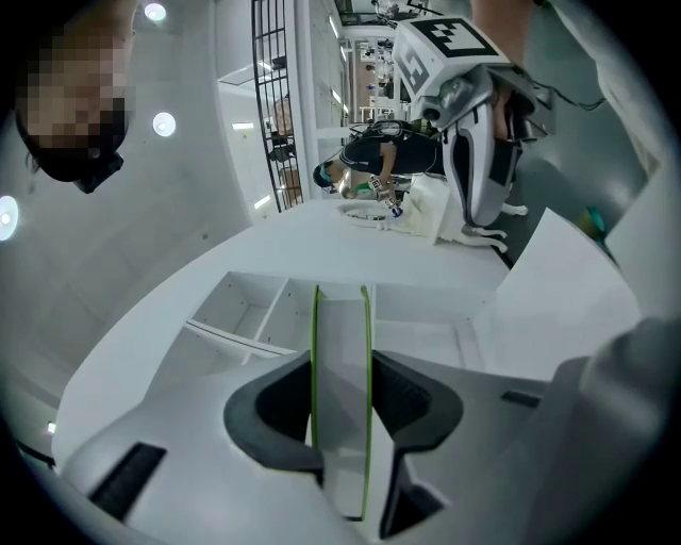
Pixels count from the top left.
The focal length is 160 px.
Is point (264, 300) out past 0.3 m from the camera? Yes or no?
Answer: Yes.
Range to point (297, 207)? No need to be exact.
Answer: 2.02 m.
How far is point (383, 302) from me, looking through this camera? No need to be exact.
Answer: 0.63 m.
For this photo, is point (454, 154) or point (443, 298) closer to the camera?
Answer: Point (454, 154).
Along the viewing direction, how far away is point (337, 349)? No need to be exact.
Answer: 0.08 m.
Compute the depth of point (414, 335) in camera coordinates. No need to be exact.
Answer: 0.65 m.
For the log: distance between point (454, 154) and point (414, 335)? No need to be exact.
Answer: 0.70 m.
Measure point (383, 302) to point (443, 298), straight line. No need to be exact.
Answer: 0.24 m.
